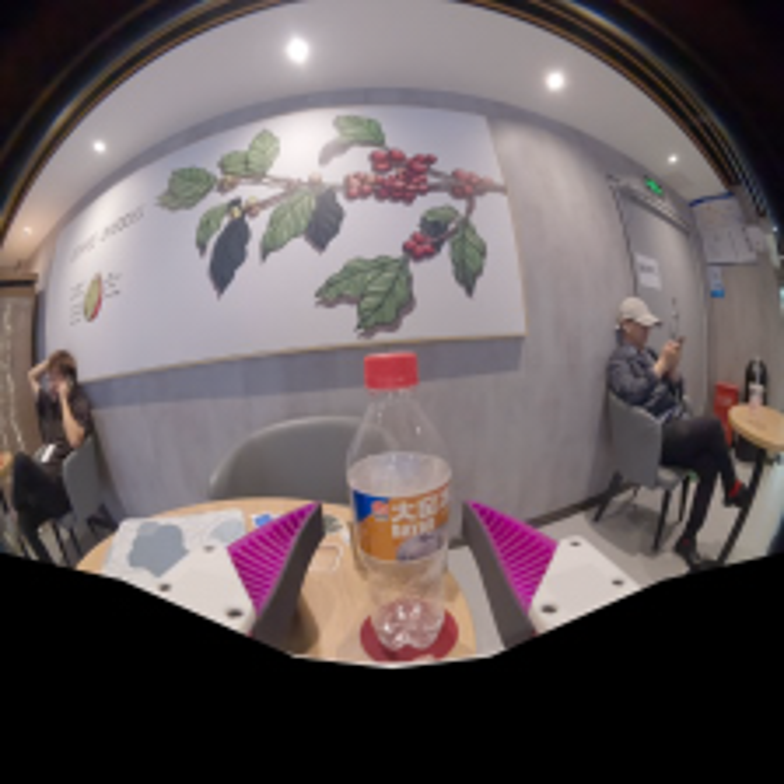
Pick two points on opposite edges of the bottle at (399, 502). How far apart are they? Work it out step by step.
Actual span ≈ 5.8 cm
Edges: (351, 502), (449, 502)
Span in pixels = 449 − 351 = 98 px
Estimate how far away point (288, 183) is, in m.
1.033
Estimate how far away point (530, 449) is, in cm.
136.3
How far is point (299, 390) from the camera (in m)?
1.213
